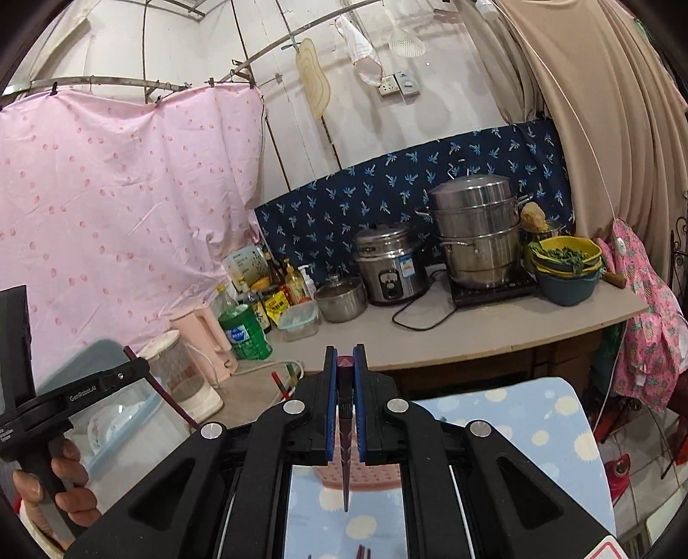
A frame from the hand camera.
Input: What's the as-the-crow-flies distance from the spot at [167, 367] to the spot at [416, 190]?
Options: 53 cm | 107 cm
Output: 107 cm
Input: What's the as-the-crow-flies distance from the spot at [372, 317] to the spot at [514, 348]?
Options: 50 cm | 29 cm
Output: 50 cm
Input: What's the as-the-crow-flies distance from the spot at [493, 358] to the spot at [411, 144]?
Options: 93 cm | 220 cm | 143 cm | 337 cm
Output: 93 cm
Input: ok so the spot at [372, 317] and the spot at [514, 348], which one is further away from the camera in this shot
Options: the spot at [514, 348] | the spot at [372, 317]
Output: the spot at [372, 317]
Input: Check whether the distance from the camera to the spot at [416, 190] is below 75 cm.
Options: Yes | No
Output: No
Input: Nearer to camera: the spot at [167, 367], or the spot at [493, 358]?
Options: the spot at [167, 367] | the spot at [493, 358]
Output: the spot at [167, 367]
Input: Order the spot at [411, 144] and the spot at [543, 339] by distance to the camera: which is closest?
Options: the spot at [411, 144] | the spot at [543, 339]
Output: the spot at [543, 339]
